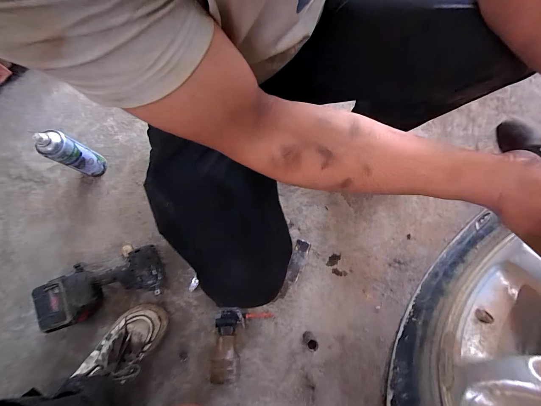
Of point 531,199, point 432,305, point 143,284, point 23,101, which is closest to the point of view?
point 531,199

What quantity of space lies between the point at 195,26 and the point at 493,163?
0.25 metres

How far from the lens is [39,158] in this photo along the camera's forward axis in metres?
0.74

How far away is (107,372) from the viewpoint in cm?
52.9

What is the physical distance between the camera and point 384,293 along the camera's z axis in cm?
65.4

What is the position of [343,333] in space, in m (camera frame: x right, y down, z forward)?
(0.193, 0.343, 0.653)

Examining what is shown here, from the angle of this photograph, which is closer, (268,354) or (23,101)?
(268,354)

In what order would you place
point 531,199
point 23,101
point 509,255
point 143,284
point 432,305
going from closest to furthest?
point 531,199
point 509,255
point 432,305
point 143,284
point 23,101

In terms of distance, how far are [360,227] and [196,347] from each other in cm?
53.6

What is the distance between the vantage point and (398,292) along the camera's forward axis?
660mm

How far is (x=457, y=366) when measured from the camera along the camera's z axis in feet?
1.13

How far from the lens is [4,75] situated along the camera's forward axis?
2.475 feet

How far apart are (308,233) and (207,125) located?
0.54 metres

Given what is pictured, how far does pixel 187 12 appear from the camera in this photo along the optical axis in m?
0.15

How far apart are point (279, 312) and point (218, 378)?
0.20 m

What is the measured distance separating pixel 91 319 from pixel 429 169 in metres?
0.82

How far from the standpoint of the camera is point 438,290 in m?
0.46

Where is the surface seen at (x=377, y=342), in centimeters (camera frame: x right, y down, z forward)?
(27.5, 35.7, 63.4)

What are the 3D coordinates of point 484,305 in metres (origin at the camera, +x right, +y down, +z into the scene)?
(0.335, 0.160, 0.388)

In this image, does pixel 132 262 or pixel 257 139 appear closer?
pixel 257 139

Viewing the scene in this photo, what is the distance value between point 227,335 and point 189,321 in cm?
11.3

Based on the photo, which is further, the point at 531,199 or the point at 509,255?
the point at 509,255

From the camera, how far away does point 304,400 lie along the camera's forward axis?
631 mm
